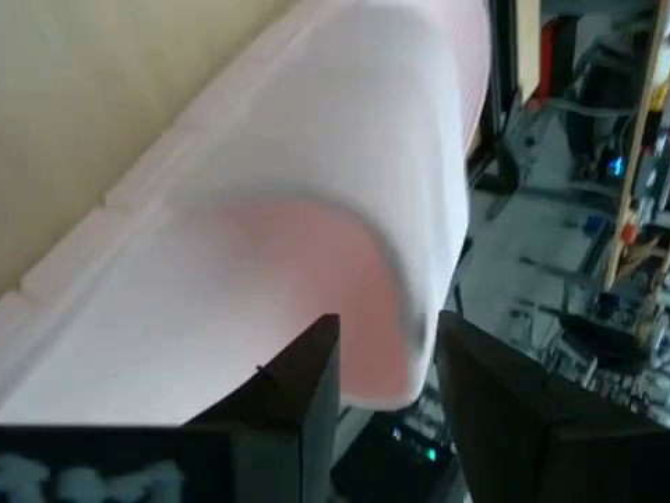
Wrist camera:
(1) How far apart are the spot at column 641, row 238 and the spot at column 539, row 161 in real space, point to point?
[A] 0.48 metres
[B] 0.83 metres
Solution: B
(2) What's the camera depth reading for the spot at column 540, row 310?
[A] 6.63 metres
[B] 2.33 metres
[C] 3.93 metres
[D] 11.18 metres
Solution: C
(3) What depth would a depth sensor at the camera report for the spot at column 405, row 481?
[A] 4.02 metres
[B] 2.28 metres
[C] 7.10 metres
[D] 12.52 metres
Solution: B
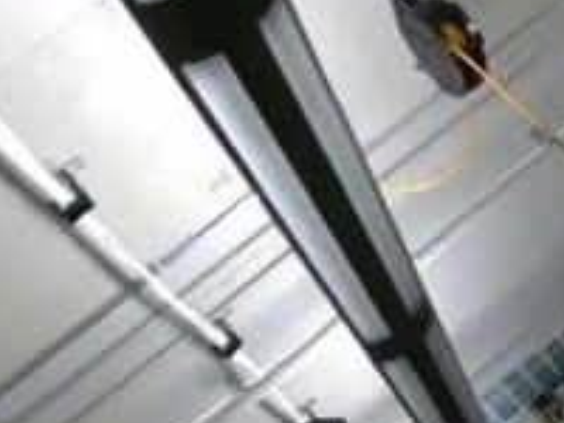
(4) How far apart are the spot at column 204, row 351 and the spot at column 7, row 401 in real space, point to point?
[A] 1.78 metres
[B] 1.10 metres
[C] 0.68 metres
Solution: C
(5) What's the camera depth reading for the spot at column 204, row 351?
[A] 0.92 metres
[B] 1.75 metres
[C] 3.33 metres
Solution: C
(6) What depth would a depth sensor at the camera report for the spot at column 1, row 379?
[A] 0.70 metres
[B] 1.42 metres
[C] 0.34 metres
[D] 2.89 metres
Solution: D
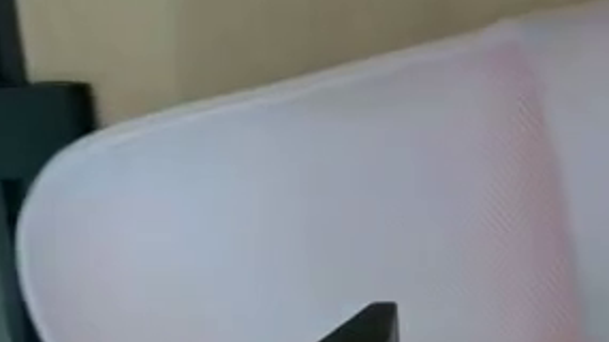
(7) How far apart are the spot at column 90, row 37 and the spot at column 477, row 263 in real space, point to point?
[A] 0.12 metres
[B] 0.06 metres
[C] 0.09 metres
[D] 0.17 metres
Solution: A
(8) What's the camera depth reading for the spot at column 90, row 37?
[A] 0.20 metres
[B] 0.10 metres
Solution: A
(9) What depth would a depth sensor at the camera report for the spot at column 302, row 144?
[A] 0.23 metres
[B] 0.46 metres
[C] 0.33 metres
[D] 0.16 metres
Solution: D
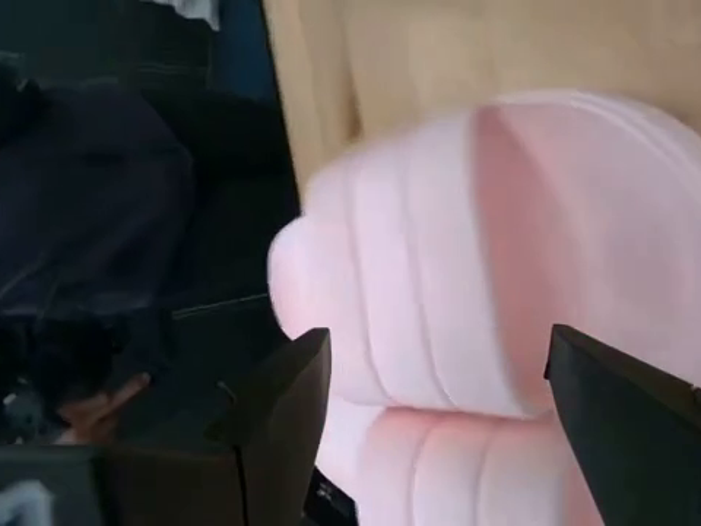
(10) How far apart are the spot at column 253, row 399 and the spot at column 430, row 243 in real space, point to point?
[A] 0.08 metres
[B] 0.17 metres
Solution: A
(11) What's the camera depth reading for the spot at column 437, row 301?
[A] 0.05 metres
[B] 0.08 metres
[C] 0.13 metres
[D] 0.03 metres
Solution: C
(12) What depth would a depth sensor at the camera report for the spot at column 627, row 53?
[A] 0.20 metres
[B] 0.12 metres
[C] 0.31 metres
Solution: B
